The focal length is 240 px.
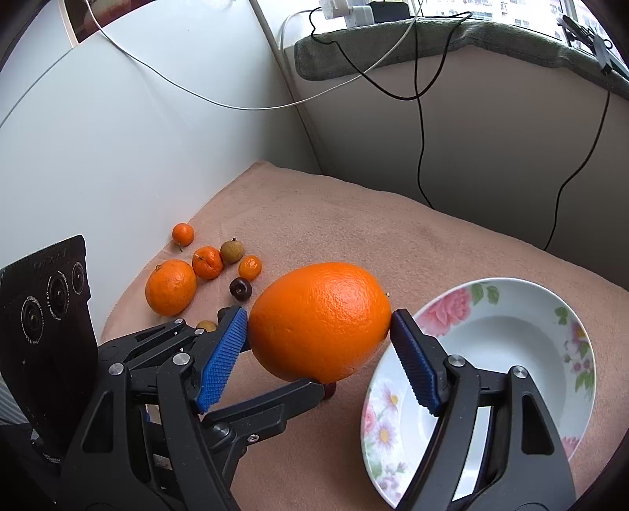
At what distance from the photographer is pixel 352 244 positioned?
24.3 cm

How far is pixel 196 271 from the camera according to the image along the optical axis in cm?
27.2

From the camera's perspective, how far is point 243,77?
34.0 cm

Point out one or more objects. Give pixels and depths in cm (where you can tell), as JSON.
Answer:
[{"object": "white wall", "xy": [97, 156]}, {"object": "floral white plate", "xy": [510, 339], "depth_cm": 12.7}]

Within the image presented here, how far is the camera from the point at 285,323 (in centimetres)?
10.0

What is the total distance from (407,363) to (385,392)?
2.35 inches

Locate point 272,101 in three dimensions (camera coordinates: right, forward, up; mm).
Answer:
(-85, 406, 287)

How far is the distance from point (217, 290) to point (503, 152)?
0.410 meters

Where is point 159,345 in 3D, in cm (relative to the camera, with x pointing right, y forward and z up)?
(-9.8, 11.9, -6.1)

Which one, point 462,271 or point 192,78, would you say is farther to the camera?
point 192,78

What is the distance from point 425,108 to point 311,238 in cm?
24.2

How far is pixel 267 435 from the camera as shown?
0.074 metres

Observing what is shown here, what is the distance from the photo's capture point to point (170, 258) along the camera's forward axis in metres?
0.344

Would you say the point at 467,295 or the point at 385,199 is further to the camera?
the point at 385,199

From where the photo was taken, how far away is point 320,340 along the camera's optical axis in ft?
0.311

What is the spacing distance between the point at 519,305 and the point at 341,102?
0.396 metres

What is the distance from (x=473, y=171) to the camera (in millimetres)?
289

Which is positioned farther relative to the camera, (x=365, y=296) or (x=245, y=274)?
(x=245, y=274)
